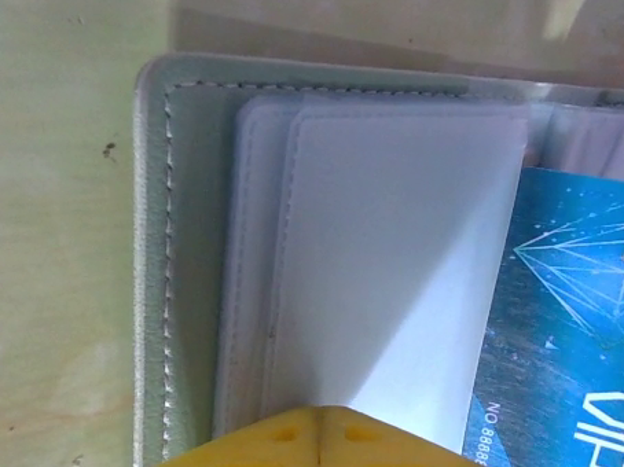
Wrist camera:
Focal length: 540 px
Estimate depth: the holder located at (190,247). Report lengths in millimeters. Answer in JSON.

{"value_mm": 74}

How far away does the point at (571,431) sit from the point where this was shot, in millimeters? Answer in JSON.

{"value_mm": 112}

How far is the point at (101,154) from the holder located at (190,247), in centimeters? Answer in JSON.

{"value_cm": 1.7}

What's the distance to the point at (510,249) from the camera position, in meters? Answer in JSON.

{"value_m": 0.111}

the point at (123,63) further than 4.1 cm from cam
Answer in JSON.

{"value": true}

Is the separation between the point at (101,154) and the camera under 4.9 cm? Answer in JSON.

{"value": false}

